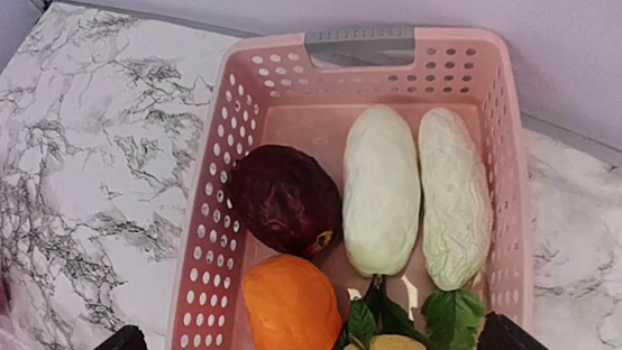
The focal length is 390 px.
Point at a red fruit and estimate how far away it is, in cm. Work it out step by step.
Pixel: (284, 196)
Edge pixels: (250, 154), (323, 247)
Apparent size = sqrt((323 - 250)^2 + (247 - 154)^2) = 118 px
Actual size ≈ 8.1 cm
Distance = focal length * actual size / apparent size = 390 * 8.1 / 118 = 26.8 cm
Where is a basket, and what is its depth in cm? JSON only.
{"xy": [286, 91], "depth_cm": 33.0}
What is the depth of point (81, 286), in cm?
33.2
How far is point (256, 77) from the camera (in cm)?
31.7
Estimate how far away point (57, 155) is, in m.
0.41
